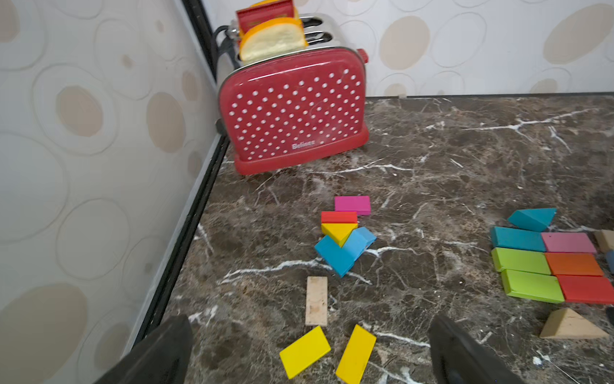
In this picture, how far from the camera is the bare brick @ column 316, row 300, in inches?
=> Maybe 13 in.
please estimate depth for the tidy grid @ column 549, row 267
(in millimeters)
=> 333 mm.
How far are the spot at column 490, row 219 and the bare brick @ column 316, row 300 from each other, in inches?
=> Straight line: 12 in.
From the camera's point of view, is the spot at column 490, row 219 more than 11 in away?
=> Yes.
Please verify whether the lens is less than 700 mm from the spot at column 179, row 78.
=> Yes.
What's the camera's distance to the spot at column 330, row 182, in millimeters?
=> It's roughly 469 mm from the lens.
